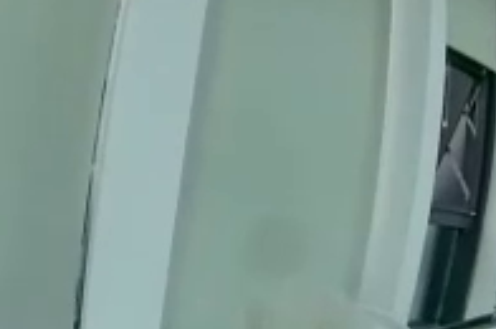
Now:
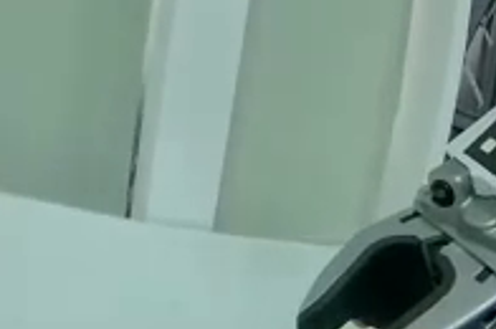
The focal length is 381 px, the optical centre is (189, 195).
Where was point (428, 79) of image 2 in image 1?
[401, 184]
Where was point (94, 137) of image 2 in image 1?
[39, 264]
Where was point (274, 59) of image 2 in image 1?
[228, 177]
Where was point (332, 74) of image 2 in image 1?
[294, 187]
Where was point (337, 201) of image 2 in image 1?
[306, 316]
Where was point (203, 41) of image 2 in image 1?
[140, 173]
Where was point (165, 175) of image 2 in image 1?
[104, 310]
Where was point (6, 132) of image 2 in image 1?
out of view
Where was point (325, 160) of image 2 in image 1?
[289, 276]
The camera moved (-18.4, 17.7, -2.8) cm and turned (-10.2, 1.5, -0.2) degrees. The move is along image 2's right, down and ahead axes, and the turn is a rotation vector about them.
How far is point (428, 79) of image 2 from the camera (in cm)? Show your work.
Match in image 1: (401, 184)
Lens distortion: too large to triangulate
Depth ≈ 125.4 cm
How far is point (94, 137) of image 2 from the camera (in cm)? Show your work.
Match in image 1: (39, 264)
Lens distortion: too large to triangulate
Depth ≈ 107.6 cm
